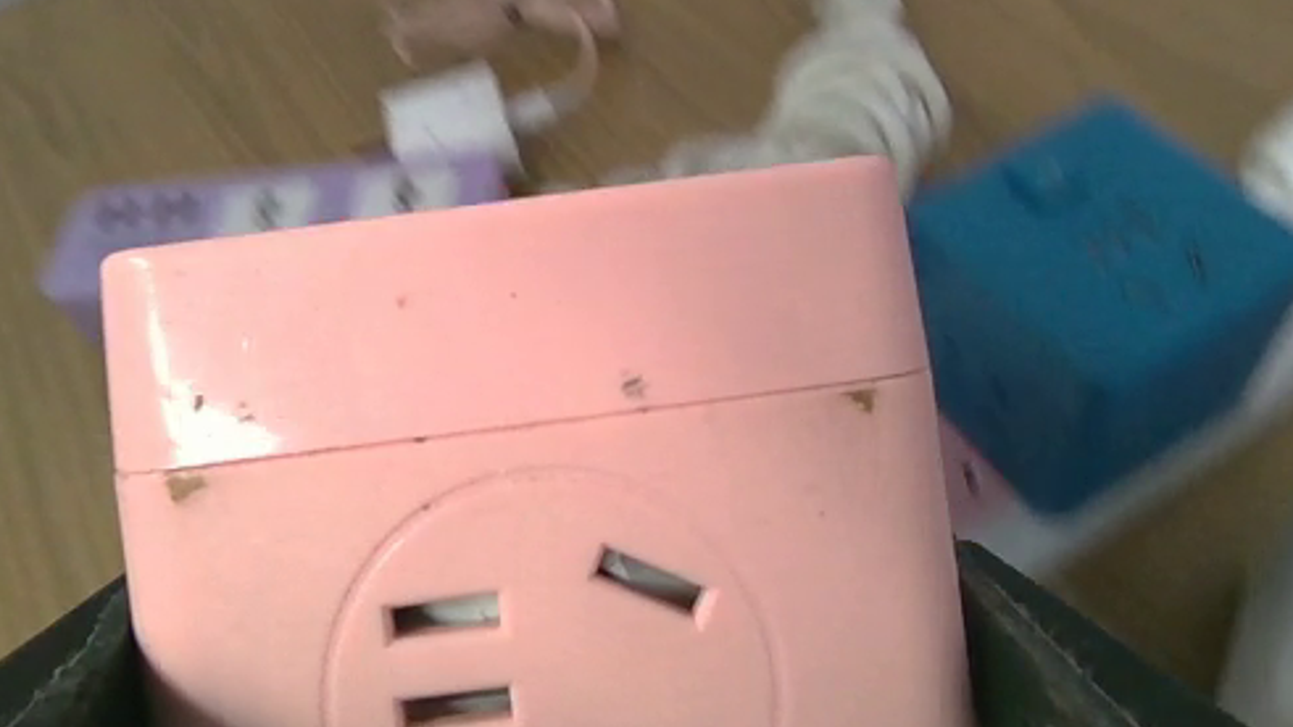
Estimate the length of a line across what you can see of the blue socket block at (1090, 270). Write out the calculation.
Actual size ≈ 7.3 cm
Opposite edges: (1010, 154), (1196, 425)
Size in pixels = √((1196 − 1010)² + (425 − 154)²) = 329 px
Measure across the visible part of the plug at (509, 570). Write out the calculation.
Actual size ≈ 5.9 cm
Opposite edges: (135, 620), (945, 513)
Size in pixels = √((945 − 135)² + (620 − 513)²) = 817 px
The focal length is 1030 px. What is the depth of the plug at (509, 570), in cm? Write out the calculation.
Depth = focal length × actual size / size in pixels = 1030 × 5.9 / 817 = 7.4 cm
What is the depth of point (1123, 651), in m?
0.073
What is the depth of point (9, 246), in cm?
41.3
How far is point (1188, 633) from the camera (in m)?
0.241
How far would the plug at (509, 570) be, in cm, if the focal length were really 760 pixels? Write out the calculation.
Depth = focal length × actual size / size in pixels = 760 × 5.9 / 817 = 5.5 cm
